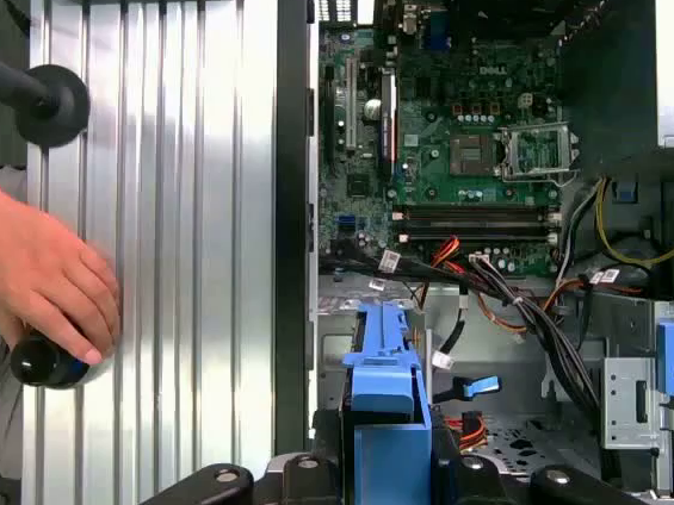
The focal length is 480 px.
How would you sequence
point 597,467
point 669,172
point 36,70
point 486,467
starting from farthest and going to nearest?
1. point 36,70
2. point 669,172
3. point 597,467
4. point 486,467

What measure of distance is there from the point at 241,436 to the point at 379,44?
0.41 metres

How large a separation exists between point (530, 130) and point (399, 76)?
0.446 feet

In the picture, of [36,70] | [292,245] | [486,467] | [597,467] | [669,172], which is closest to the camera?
[486,467]

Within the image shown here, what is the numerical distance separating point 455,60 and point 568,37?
10.9 cm

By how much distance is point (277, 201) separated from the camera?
0.995 feet

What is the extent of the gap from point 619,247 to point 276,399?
0.36 m

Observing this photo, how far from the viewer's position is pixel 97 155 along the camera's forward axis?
1.590 ft

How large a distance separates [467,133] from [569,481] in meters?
0.39

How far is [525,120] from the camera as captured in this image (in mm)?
451

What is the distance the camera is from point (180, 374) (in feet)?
1.57

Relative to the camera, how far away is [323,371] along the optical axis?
1.543 feet

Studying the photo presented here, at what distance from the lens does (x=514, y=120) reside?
1.481 ft

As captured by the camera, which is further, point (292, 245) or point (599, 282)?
point (599, 282)

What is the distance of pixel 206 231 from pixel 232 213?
3.1cm

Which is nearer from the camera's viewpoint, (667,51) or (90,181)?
(667,51)

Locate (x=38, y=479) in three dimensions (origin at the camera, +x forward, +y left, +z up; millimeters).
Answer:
(483, 299, -228)

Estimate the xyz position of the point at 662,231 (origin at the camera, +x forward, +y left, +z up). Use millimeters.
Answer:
(452, -321, 21)

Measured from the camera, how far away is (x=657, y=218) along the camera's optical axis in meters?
0.46

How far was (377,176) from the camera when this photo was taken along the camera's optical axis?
457 millimetres

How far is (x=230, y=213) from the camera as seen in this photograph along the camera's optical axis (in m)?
0.48

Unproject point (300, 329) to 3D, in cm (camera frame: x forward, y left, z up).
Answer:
(30.3, 2.3, -4.9)

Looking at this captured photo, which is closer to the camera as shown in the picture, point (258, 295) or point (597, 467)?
point (597, 467)
